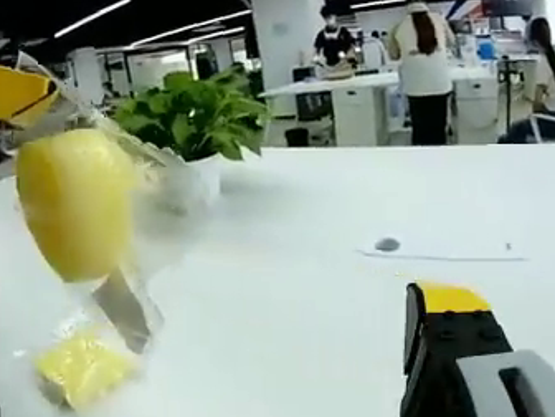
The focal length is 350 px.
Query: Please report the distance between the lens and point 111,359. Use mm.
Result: 333
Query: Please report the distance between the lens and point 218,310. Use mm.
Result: 467
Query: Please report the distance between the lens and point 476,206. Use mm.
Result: 621
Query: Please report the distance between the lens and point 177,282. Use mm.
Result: 535
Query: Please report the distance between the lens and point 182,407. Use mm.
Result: 314
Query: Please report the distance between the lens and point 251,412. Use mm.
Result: 309
